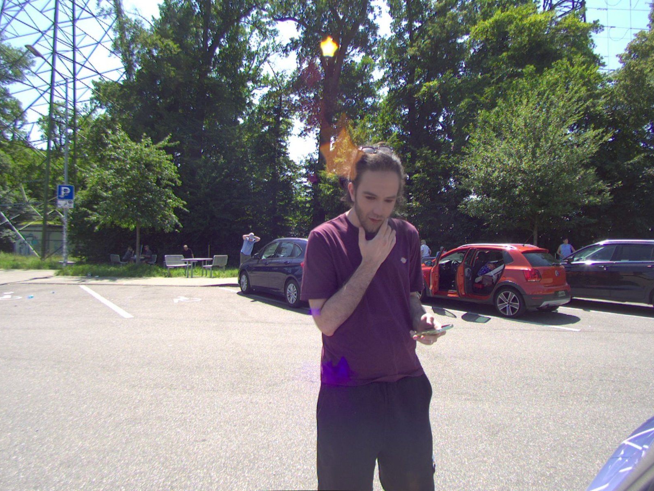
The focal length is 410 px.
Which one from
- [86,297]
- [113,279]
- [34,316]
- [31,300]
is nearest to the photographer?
[34,316]

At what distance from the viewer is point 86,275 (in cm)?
1614

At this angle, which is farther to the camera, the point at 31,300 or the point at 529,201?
the point at 529,201

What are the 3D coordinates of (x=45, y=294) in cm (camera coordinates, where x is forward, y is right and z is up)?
(1072, -764, -128)

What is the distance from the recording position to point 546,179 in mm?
16822

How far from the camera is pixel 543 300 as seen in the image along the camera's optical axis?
8.09 metres

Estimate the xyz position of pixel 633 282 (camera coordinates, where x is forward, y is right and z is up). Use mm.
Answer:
(9250, 6744, -788)

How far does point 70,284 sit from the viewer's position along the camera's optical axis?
13328mm

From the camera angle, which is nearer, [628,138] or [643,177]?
[643,177]

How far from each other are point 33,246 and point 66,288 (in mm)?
30251

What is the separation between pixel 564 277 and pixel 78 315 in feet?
32.2

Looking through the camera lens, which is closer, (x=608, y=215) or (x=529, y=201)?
(x=529, y=201)

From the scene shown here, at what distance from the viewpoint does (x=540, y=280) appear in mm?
8159

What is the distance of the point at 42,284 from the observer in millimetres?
13239

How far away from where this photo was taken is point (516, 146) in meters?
18.0

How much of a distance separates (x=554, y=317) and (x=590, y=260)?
8.09 feet

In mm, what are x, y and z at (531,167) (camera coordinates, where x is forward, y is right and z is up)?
(16110, 7920, 2927)

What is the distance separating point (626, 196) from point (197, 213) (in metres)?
23.6

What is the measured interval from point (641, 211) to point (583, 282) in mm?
14778

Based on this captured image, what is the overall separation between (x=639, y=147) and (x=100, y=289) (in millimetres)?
26174

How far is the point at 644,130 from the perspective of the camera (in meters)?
21.3

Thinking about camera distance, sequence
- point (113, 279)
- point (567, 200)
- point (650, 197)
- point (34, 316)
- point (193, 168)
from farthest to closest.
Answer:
point (193, 168) → point (650, 197) → point (567, 200) → point (113, 279) → point (34, 316)

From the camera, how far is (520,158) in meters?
17.5
